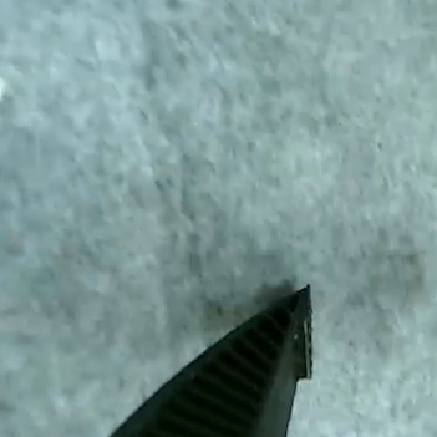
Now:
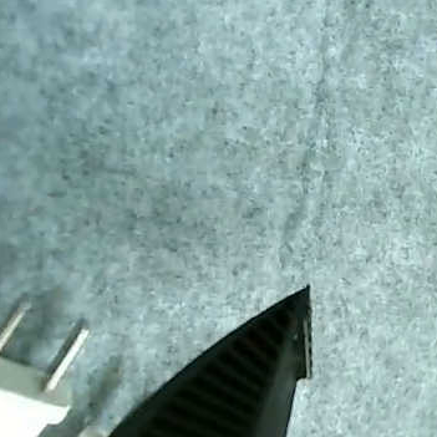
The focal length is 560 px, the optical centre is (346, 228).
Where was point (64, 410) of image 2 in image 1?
out of view
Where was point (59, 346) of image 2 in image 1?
out of view
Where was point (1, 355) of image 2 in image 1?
out of view
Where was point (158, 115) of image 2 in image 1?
out of view
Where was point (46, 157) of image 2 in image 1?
out of view
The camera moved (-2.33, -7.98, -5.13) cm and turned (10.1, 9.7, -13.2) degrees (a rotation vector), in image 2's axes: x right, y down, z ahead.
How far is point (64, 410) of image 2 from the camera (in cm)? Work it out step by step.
In image 1: out of view, so can't triangulate
Depth by eye: about 11.4 cm
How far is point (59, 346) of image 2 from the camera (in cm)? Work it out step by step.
In image 1: out of view, so can't triangulate
Depth by eye: about 12.3 cm
